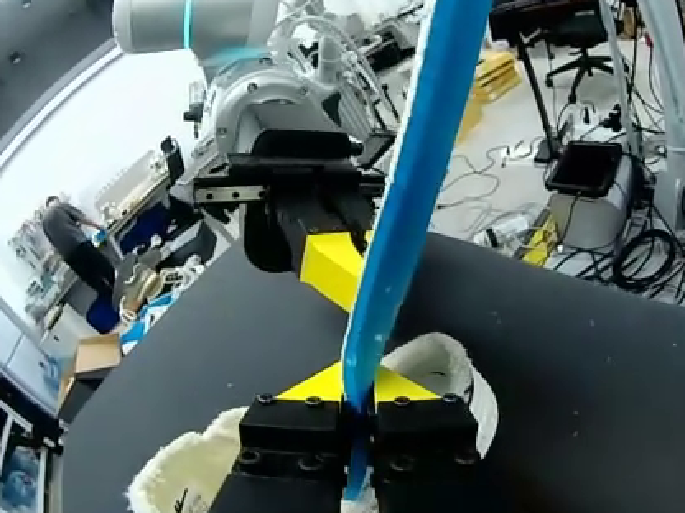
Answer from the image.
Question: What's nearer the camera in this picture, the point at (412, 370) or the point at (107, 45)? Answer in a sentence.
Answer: Of the two, the point at (412, 370) and the point at (107, 45), the one nearest the camera is the point at (412, 370).

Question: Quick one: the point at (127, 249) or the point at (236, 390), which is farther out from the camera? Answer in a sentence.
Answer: In terms of distance to the camera, between the point at (236, 390) and the point at (127, 249) the larger belongs to the point at (127, 249).

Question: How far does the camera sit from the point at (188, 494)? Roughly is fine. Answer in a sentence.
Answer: The distance between the lens and the point at (188, 494) is 0.1m.

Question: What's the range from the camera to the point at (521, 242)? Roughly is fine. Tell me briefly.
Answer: The point at (521, 242) sits 1.2m from the camera.

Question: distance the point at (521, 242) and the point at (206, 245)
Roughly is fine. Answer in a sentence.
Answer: The real-world distance between the point at (521, 242) and the point at (206, 245) is approximately 1.3m.

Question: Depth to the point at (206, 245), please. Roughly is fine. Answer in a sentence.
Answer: The estimated depth of the point at (206, 245) from the camera is 1.4m.

